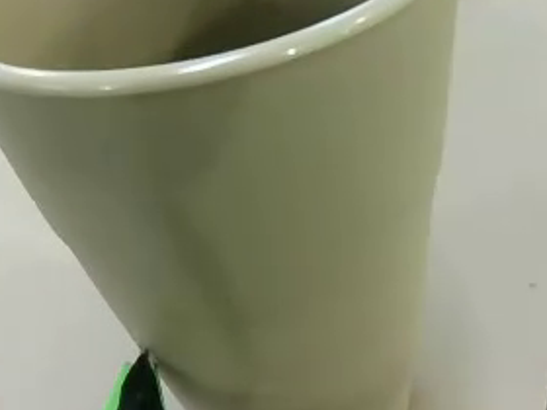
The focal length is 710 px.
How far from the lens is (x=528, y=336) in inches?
8.69

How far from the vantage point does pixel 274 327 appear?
0.376ft

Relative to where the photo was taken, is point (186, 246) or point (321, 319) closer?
point (186, 246)

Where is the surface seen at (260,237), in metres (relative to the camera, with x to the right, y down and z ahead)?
(-0.002, 0.004, 0.095)

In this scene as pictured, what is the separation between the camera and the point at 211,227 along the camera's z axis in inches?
3.63

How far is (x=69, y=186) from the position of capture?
0.089 meters

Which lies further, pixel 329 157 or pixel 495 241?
pixel 495 241

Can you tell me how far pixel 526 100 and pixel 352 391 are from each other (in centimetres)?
20.1

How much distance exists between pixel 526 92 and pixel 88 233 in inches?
9.90

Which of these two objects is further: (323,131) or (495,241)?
(495,241)

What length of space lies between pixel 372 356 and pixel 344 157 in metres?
0.060

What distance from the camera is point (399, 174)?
0.101 m

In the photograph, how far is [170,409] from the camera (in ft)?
0.734

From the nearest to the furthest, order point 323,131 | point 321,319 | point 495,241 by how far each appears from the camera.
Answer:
point 323,131 < point 321,319 < point 495,241

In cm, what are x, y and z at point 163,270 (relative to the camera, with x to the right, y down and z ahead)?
(-1.6, 1.0, 10.2)

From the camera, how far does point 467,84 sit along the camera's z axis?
1.023 feet

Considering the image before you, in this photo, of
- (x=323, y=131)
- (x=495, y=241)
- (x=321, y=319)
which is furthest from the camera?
(x=495, y=241)

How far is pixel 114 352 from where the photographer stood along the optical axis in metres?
0.243

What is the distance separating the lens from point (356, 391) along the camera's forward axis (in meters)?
0.145

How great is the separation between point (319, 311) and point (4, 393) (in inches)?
6.64

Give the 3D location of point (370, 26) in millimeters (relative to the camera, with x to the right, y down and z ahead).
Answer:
(10, -19, 74)
